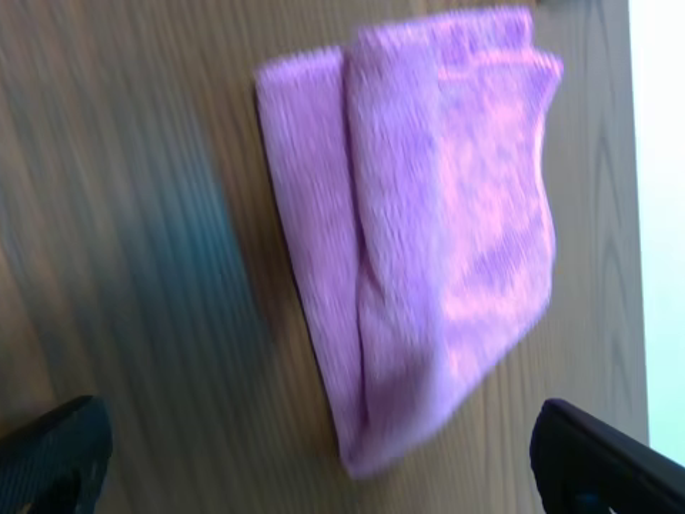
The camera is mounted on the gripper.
Where do I need to move, side to side and up and down, to be pointing at the cloth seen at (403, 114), in centimeters? Positive means right and down. -> 2.5, -5.1
